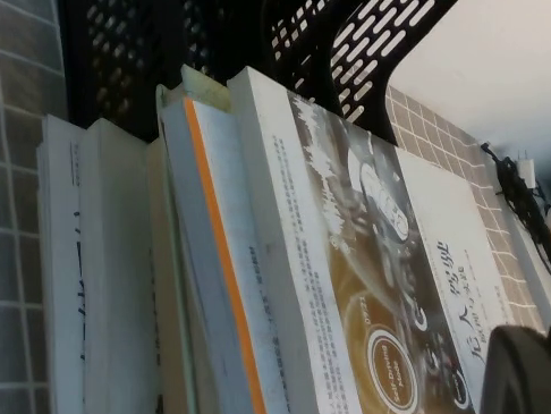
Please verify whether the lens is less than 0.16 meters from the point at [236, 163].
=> No.
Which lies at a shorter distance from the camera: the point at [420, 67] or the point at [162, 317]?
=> The point at [162, 317].
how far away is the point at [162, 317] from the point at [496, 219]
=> 0.915 meters.
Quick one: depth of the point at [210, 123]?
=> 0.309 meters.
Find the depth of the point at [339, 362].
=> 0.304 meters.
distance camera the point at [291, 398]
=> 0.277 meters.
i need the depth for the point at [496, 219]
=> 1.143 meters.
